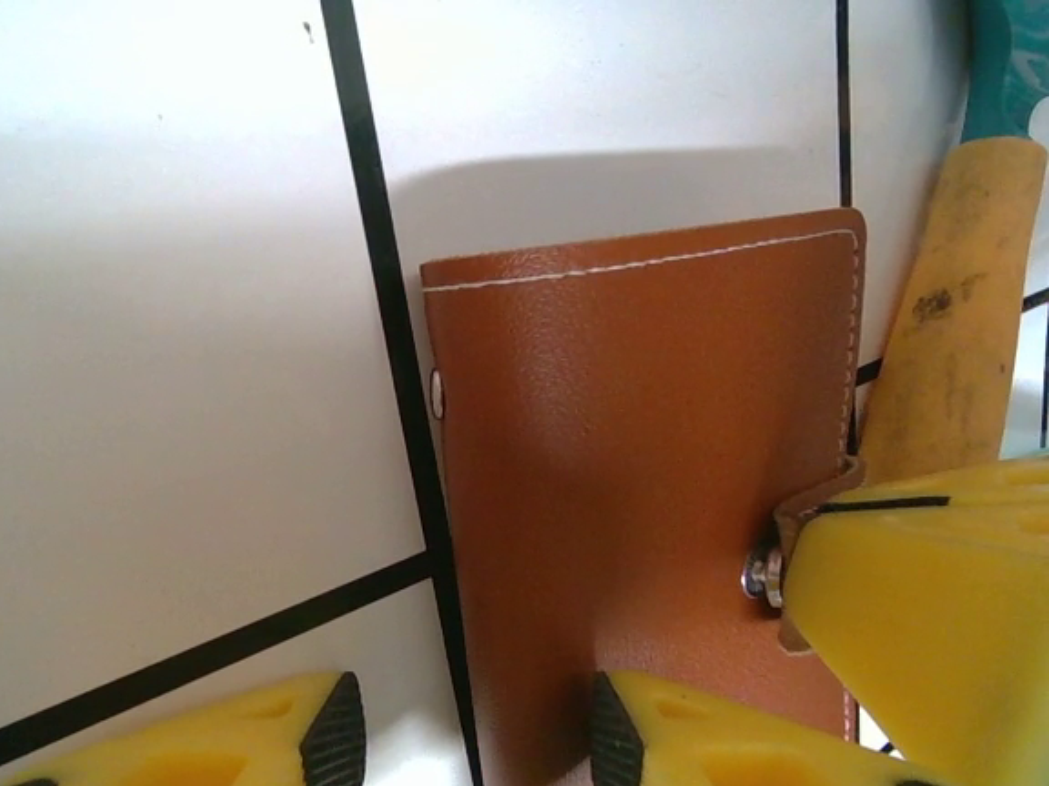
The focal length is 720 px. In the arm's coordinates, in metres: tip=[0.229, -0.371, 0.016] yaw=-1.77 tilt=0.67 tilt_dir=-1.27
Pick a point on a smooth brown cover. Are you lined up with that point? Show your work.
Smooth brown cover: pixel (651, 386)
Spot straight below the gripper: (473, 703)
Gap right in the image ≈ 0.016 m
Gap up in the image ≈ 0.041 m
Image right, in the arm's axes = (cos(yaw), sin(yaw)) = (cos(-1.77), sin(-1.77)) = (-0.198, -0.980)
Image up, in the arm's axes = (-sin(yaw), cos(yaw)) = (0.980, -0.198)
Move = gap right × image right + gap up × image up = 0.016 × (-0.198, -0.980) + 0.041 × (0.980, -0.198) = (0.037, -0.024) m
New position = tip + move = (0.229, -0.371) + (0.037, -0.024) = (0.266, -0.395) m
Length of the move = √(0.037² + (-0.024)²) = 0.044 m
Lined up (within 0.02 m)? 0.044 ≥ 0.02, so no
